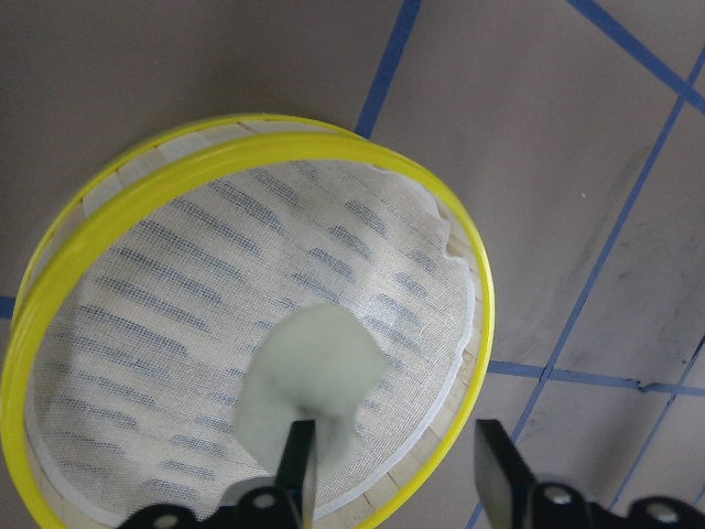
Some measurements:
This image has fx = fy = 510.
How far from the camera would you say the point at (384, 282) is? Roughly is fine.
27 cm

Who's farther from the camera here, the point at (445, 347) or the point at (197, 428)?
The point at (445, 347)

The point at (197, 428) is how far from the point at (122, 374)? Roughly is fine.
5 cm

